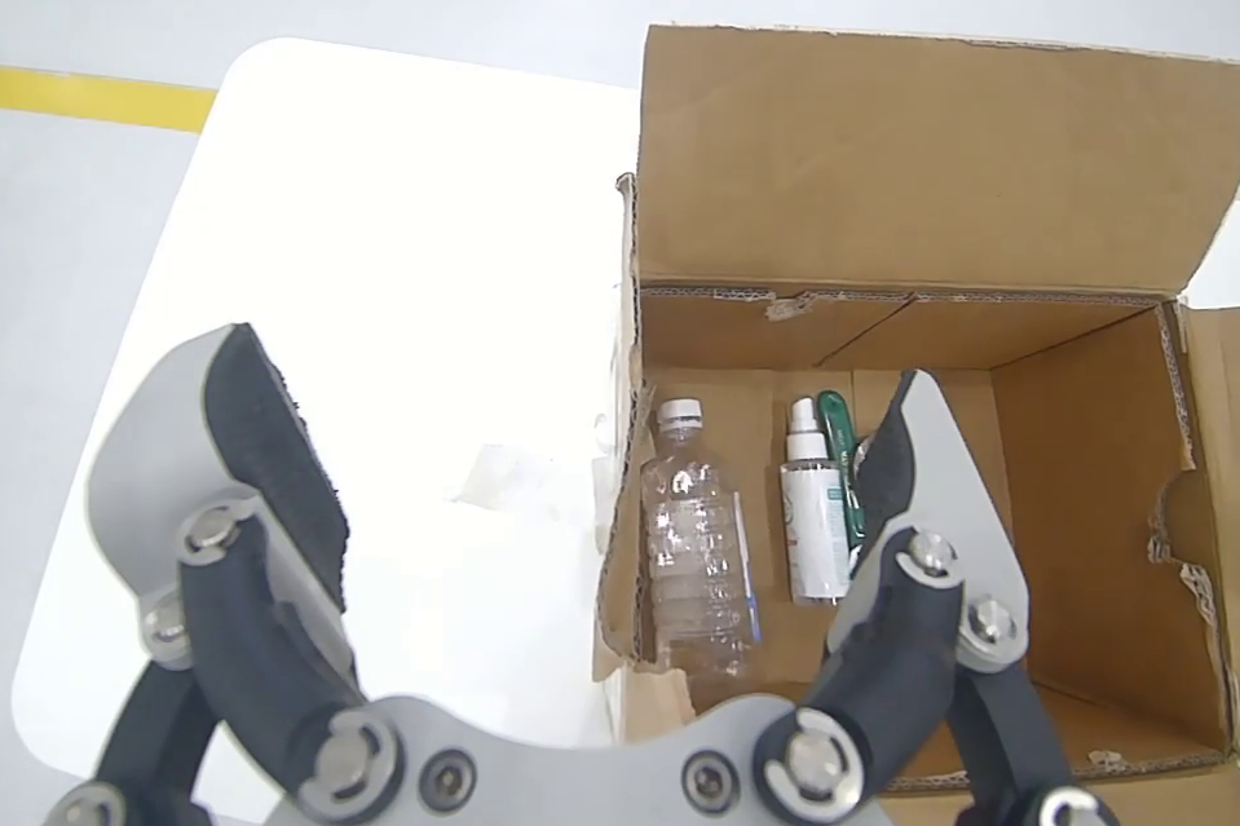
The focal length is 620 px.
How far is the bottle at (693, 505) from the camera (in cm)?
38.3
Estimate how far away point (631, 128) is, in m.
0.52
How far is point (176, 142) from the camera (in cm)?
117.9
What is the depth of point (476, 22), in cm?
126.1
